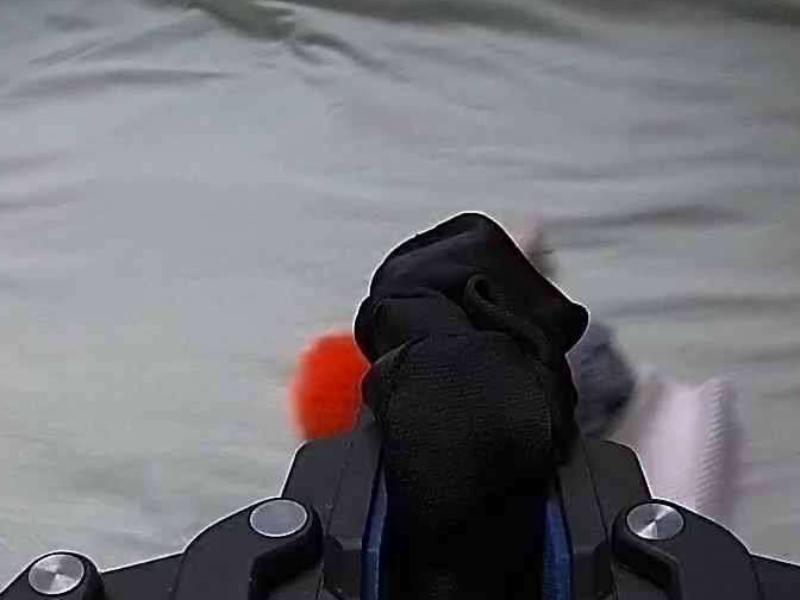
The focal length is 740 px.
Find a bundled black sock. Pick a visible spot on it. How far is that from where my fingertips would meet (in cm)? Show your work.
Where the fingertips would meet: at (469, 395), depth ≈ 13.1 cm
Bundled black sock: at (468, 410), depth ≈ 9.5 cm
Forward = object depth - fingertip depth = 9.5 - 13.1 = -3.6 cm
Right of the fingertips ≈ 0.0 cm
Down from the fingertips ≈ -0.7 cm
Straight-line distance = sqrt(forward^2 + right^2 + down^2) = sqrt((-3.6)^2 + 0.0^2 + (-0.7)^2) = 3.7 cm
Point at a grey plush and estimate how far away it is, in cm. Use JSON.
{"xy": [605, 380], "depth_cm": 37.5}
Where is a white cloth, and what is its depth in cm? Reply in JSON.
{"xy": [694, 439], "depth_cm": 39.1}
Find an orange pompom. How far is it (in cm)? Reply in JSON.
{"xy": [327, 386], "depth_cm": 37.0}
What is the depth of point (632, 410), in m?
0.412
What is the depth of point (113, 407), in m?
0.401
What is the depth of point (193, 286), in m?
0.461
